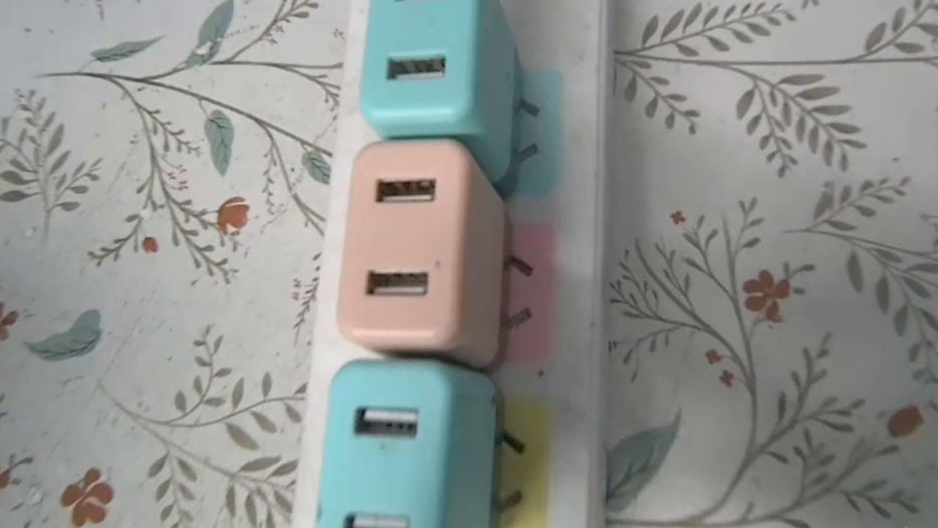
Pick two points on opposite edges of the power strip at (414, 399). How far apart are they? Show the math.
Actual size ~ 7.7 cm
Edge pixels: (306, 397), (604, 403)
Size in the image = sqrt((604 - 306)**2 + (403 - 397)**2) = 298 px
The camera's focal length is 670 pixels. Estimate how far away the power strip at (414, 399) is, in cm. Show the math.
Depth = focal length * actual size / size in the image = 670 * 7.7 / 298 = 17.3 cm
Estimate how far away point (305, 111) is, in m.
0.230
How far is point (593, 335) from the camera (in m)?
0.169
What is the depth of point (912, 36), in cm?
20.5
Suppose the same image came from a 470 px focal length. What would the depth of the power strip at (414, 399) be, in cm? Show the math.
Depth = focal length * actual size / size in the image = 470 * 7.7 / 298 = 12.1 cm
